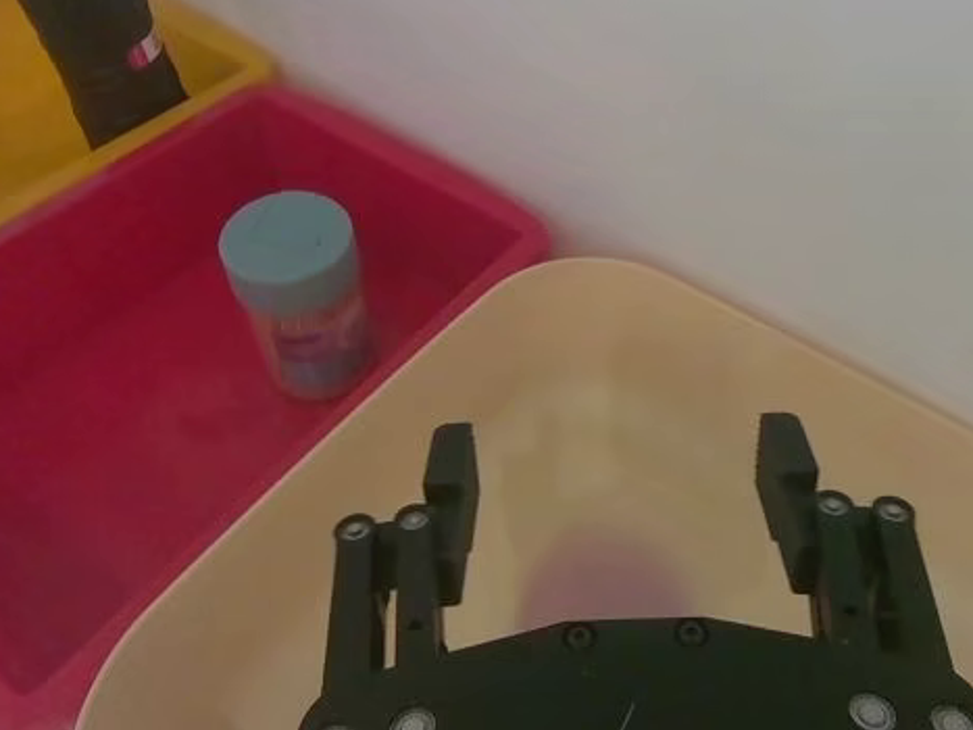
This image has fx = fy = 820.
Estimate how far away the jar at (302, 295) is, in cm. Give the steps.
Real size ≈ 4.3 cm
Edge pixels: (248, 314), (358, 277)
Size in the image = √((358 - 248)² + (314 - 277)²) = 116 px
Depth = focal length · real size / size in the image = 820 · 4.3 / 116 = 30.4 cm
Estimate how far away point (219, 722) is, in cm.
25.2
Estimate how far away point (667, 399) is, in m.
0.34
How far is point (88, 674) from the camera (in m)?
0.21
